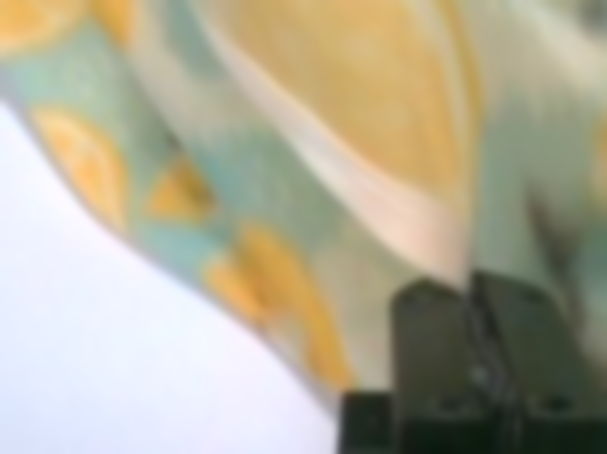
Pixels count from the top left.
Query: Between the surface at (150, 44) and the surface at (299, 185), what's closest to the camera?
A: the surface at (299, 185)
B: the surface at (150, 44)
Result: A
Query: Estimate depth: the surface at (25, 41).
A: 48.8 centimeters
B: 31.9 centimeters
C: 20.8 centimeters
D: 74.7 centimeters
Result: C
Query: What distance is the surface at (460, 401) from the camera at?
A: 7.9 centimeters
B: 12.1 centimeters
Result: A
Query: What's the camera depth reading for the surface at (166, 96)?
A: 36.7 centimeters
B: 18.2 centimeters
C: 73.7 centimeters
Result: B
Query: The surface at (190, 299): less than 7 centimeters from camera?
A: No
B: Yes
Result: A
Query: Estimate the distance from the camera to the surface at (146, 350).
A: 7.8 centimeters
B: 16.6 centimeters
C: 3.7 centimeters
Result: B
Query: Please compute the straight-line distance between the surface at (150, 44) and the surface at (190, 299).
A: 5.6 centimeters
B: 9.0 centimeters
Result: A
